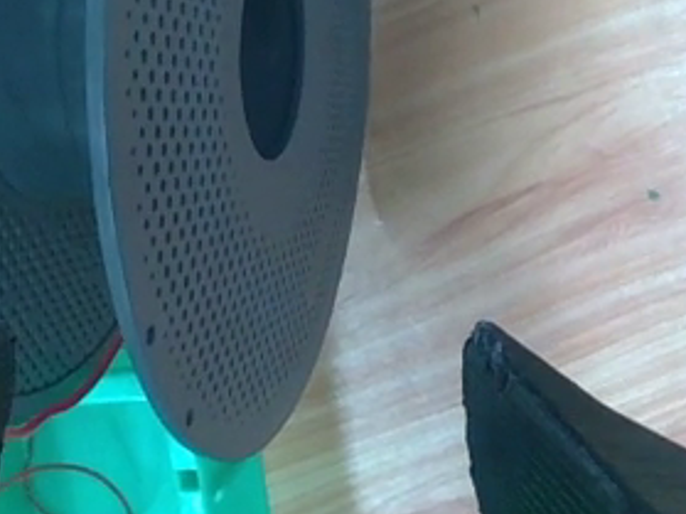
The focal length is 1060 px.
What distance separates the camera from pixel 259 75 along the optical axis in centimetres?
24.5

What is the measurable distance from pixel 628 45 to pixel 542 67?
27mm

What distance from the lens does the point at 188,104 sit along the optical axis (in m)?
0.200

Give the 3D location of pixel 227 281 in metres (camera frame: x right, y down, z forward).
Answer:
(-0.025, 0.005, 0.226)

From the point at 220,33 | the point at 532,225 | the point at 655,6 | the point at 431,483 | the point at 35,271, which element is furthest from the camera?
the point at 431,483

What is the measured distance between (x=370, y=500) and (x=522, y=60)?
16.7cm

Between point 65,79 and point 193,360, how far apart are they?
0.074m

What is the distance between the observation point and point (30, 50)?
23.5 cm

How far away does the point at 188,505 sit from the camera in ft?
1.048

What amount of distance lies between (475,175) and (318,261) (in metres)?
0.093

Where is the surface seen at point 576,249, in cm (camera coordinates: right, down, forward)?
(7.6, -0.3, 35.5)

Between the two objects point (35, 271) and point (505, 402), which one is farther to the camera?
point (35, 271)

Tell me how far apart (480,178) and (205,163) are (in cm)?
16.5

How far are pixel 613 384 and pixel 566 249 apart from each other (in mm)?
49

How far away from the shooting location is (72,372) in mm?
278

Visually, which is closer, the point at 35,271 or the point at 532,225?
the point at 35,271

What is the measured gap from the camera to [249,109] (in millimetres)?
238

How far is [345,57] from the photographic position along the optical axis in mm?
296

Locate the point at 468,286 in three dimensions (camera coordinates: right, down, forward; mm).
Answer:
(42, 10, 366)

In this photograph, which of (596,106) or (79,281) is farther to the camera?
(596,106)

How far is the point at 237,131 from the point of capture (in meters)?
0.224

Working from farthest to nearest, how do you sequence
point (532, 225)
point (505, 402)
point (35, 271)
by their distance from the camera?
point (532, 225) → point (35, 271) → point (505, 402)

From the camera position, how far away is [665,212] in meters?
0.345
